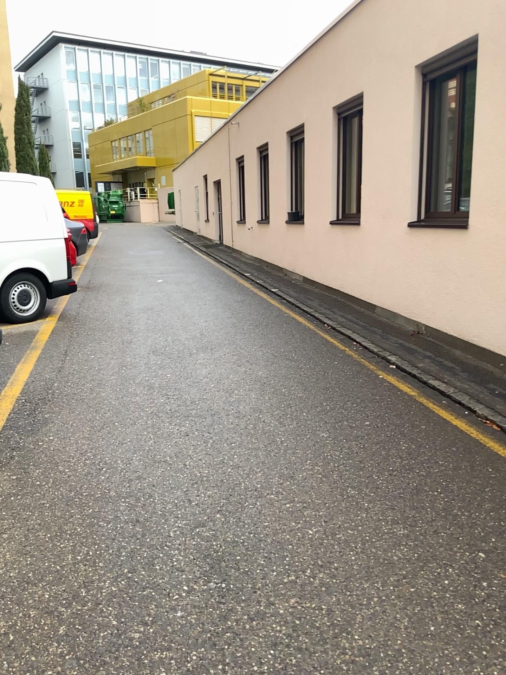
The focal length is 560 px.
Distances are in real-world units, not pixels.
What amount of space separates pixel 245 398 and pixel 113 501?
67.5 inches

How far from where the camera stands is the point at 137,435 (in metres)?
3.75

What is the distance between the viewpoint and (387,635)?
205cm

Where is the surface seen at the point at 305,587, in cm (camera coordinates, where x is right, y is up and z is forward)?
(22, -105, 228)

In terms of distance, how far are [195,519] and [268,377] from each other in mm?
2296

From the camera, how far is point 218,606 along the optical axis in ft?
7.13

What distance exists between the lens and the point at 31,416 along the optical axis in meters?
4.02

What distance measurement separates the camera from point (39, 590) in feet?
7.39

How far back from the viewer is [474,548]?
2.56 meters

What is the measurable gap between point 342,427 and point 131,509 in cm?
166

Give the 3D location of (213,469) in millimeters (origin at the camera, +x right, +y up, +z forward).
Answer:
(-226, -817, 3287)

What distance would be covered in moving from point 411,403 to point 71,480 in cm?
261

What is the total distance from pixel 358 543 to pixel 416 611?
1.50 ft

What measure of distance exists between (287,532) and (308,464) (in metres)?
0.75

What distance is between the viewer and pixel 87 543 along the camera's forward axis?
8.40 ft

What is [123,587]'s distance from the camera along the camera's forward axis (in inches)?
89.4

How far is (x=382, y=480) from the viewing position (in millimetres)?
3184

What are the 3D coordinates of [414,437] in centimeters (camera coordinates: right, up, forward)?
(109, -72, 377)
